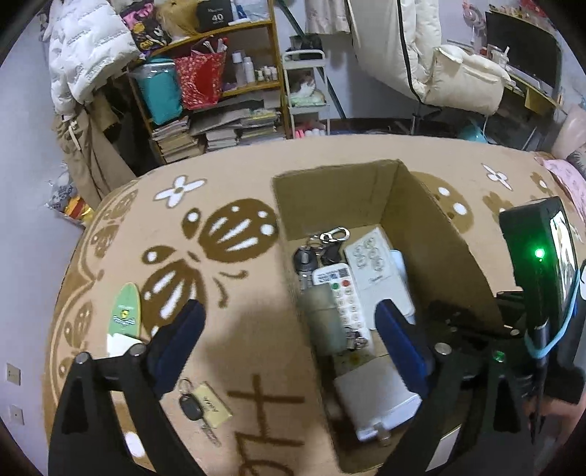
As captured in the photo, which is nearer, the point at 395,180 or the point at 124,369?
the point at 124,369

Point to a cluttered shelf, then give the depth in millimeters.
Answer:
(205, 92), 760 millimeters

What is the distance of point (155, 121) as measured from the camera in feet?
2.707

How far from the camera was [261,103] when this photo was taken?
1004mm

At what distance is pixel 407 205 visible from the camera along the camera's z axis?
225 millimetres

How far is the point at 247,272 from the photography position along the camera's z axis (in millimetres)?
278

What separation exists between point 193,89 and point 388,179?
909 millimetres

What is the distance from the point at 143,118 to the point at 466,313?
127.0cm

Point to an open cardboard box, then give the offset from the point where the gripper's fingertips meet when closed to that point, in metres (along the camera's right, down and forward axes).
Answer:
(439, 234), offset (0.143, -0.039, 0.051)

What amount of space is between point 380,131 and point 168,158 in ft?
4.333

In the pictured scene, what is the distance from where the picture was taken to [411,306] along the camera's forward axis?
18.5 cm

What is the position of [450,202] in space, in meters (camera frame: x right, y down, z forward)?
(0.279, -0.064, 0.316)

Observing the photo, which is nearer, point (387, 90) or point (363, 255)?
point (363, 255)

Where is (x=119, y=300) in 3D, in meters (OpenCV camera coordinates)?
(-0.245, 0.088, 0.248)

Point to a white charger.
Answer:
(377, 403)

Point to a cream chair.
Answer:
[461, 77]

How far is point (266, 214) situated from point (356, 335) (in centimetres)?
21.2

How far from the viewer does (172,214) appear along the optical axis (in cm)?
35.7

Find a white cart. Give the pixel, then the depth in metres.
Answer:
[308,92], 0.929 metres

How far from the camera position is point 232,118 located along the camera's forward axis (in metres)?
0.979

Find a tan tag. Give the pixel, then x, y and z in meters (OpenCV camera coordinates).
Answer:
(205, 406), at (-0.090, 0.180, 0.180)

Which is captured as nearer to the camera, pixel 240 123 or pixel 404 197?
pixel 404 197

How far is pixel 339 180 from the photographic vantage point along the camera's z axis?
0.228 meters
